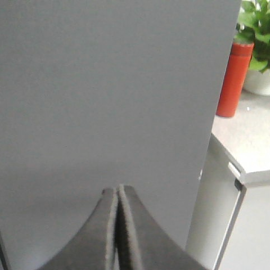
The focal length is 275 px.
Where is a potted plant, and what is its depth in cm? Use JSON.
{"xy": [268, 39], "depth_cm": 83.8}
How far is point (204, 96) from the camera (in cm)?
51.8
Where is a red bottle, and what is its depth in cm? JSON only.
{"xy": [234, 78], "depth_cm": 78.8}
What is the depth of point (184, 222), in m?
0.713
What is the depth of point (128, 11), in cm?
41.8
